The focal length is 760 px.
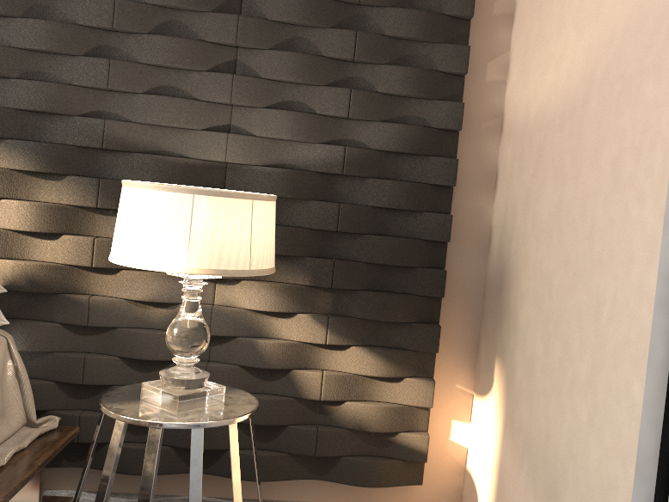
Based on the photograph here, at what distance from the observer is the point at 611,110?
1573mm

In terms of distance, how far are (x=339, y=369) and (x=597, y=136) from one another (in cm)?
139

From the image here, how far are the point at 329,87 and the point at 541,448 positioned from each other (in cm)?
141

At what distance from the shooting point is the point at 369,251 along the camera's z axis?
8.74 ft

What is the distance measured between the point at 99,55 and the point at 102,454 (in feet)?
4.44

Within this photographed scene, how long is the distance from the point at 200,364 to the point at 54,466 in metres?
0.60

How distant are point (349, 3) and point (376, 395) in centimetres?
139

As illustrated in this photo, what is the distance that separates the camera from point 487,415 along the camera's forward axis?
2.52 m

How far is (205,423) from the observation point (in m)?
2.12

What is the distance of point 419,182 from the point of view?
267cm

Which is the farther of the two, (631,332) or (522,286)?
(522,286)

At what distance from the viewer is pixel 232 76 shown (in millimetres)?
2603

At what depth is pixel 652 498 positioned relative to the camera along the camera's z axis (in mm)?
1302

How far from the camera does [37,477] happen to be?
2347 mm

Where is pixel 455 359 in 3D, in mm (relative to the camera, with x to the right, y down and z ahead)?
(447, 404, 2782)

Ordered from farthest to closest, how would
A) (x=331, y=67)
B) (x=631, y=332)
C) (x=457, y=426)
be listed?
1. (x=457, y=426)
2. (x=331, y=67)
3. (x=631, y=332)

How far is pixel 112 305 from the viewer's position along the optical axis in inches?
105

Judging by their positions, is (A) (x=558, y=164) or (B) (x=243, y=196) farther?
(B) (x=243, y=196)

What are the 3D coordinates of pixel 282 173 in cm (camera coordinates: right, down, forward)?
(-17, -27, 263)

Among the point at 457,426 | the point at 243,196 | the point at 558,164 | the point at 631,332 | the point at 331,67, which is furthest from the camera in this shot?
the point at 457,426

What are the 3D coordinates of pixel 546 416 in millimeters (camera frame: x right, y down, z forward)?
(528, 414, 1851)

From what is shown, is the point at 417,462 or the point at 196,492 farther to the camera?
the point at 417,462

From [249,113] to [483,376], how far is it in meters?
1.22
